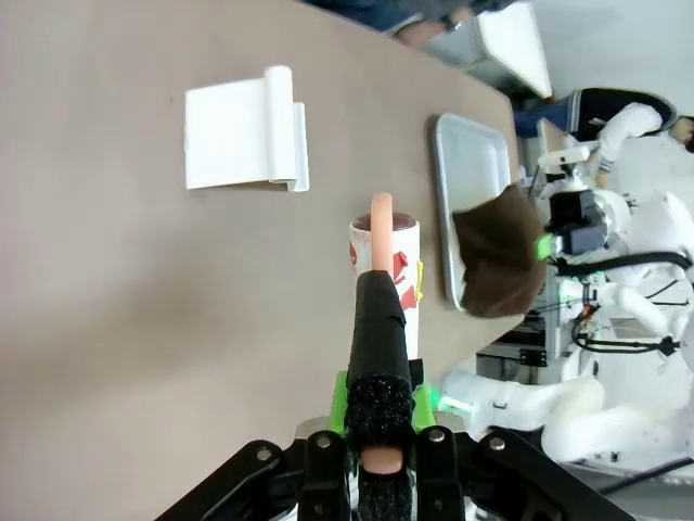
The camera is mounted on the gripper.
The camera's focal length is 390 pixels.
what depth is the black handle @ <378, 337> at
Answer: 138 mm
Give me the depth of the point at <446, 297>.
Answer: 693 mm
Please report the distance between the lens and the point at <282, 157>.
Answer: 341 mm
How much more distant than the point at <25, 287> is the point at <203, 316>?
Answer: 124 mm
